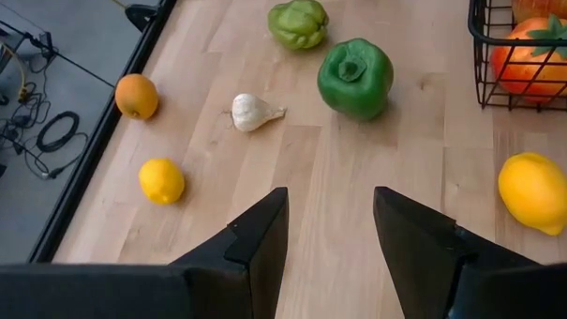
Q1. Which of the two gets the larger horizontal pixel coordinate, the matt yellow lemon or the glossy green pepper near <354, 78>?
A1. The matt yellow lemon.

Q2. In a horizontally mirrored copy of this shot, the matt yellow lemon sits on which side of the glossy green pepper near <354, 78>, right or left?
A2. Left.

